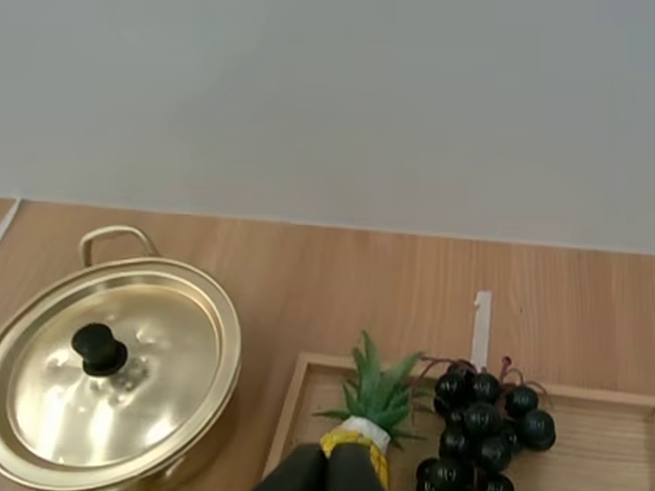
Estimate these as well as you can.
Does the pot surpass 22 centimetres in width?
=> no
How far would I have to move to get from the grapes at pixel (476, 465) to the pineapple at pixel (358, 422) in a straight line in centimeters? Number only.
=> 7.4
